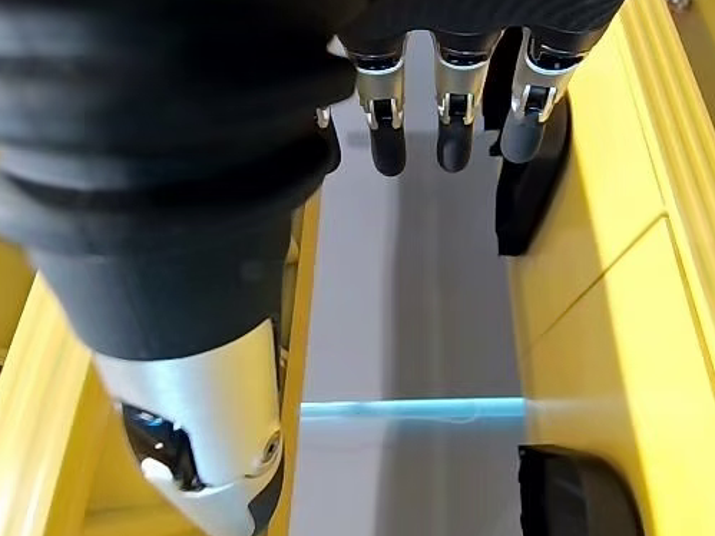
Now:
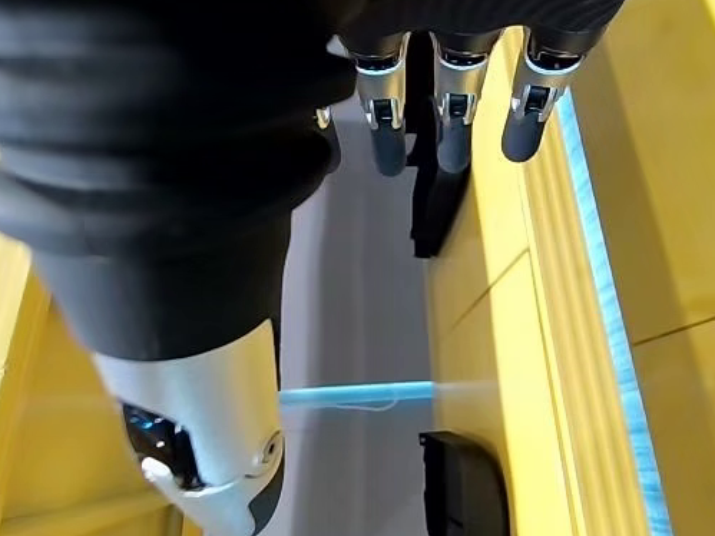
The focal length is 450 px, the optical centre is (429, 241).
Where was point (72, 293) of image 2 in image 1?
on the gripper
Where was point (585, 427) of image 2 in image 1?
out of view
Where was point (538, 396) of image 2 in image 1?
[690, 396]
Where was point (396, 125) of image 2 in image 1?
on the gripper
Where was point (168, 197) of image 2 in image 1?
on the gripper
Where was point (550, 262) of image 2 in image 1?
[699, 230]
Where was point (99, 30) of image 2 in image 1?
on the gripper
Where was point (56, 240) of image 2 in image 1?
on the gripper
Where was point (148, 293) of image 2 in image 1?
on the gripper
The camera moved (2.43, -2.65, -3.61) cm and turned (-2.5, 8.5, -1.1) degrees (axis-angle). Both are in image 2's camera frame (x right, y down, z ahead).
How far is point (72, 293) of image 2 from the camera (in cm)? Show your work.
Same point in image 1: it moves with the camera, so can't triangulate
Depth ≈ 5.6 cm
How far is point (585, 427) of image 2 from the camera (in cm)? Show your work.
Same point in image 1: out of view, so can't triangulate
Depth ≈ 23.8 cm
